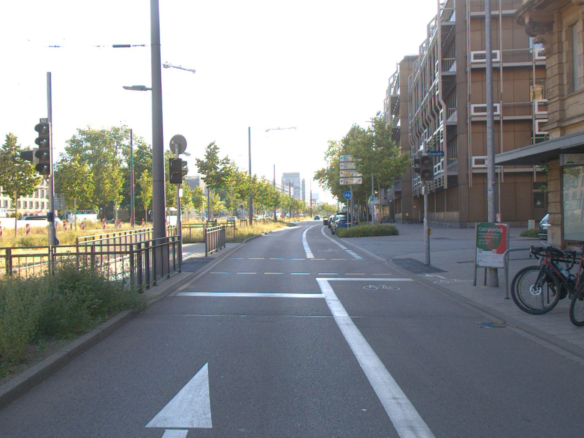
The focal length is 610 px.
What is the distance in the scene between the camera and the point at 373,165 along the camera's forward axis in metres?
52.9

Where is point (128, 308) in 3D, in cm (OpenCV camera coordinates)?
(-245, 128, 908)

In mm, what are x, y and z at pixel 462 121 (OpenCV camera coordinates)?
(14151, -7749, 50404)

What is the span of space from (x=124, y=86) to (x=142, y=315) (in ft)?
26.4

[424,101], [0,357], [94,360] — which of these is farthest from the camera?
[424,101]

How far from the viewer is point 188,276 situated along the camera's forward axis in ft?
47.7

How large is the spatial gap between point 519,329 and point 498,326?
0.32 metres

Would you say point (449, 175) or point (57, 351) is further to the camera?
point (449, 175)

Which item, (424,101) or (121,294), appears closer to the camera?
(121,294)

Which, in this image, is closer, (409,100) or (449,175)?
(449,175)

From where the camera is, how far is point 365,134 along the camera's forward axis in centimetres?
4537

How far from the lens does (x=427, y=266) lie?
56.0 feet

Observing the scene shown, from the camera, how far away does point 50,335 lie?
7.20 m

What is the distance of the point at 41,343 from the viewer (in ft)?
22.2

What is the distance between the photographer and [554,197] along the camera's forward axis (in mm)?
21880

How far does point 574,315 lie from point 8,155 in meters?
32.9

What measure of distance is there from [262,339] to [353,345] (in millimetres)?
1155

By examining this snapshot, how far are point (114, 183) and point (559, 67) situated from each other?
41.0 meters

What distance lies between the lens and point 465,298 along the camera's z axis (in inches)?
438

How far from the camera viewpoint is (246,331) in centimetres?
797

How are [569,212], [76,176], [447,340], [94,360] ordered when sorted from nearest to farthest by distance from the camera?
[94,360] < [447,340] < [569,212] < [76,176]

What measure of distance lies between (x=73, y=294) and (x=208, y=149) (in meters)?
27.4

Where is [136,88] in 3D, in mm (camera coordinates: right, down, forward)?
(-3919, -3144, 15210)
